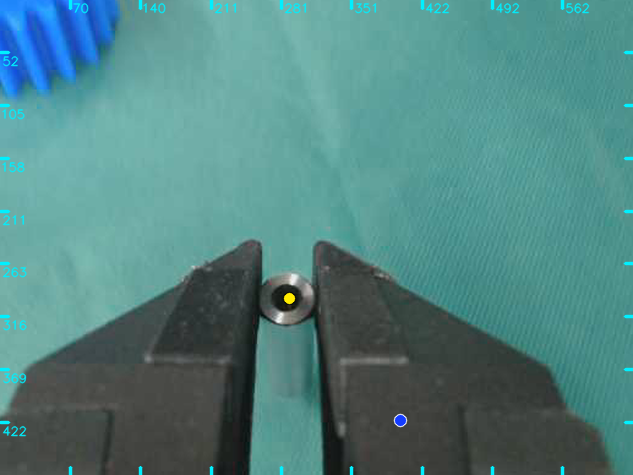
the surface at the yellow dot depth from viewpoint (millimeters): 147
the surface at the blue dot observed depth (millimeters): 85
